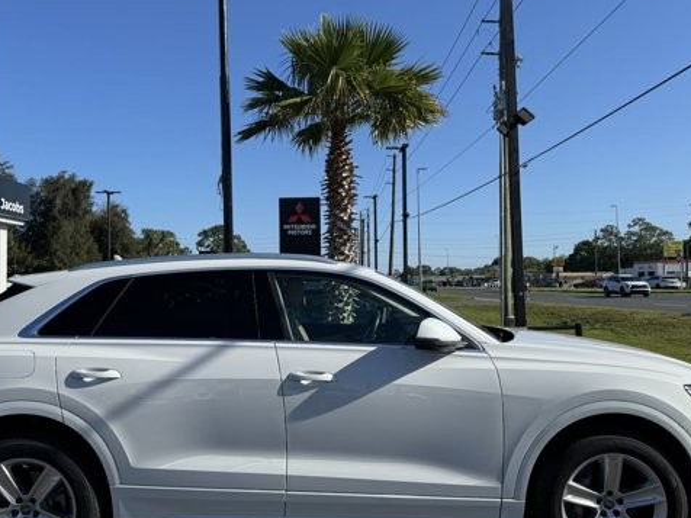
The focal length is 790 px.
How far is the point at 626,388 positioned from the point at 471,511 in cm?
105

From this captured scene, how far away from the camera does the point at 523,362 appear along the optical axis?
168 inches

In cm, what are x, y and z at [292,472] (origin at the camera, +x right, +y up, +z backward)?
(-28, -111, -408)

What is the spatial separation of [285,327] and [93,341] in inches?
41.0

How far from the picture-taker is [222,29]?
12.3m

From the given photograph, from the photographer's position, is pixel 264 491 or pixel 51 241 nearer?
pixel 264 491

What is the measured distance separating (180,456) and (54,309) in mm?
1084

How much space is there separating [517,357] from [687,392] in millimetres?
935

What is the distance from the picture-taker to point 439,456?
415 cm

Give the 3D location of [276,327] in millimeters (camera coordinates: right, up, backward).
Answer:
(-379, -374, -4306)

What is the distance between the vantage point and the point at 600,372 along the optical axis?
4245mm

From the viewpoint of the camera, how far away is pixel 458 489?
413 cm

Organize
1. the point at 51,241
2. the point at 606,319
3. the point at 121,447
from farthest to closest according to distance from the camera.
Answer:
the point at 51,241 → the point at 606,319 → the point at 121,447

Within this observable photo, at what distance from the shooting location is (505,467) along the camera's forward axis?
4.17m

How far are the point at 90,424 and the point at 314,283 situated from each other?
1.42m

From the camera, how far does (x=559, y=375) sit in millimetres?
4232

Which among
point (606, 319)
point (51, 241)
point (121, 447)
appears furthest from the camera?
point (51, 241)

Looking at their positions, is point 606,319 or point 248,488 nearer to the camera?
point 248,488

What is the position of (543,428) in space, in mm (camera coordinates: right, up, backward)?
(1040, -893, -4191)

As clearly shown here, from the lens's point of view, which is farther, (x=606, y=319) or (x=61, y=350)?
(x=606, y=319)

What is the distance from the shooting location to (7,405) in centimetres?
404

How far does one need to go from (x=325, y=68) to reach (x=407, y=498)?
10.7 meters

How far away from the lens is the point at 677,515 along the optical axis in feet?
14.0
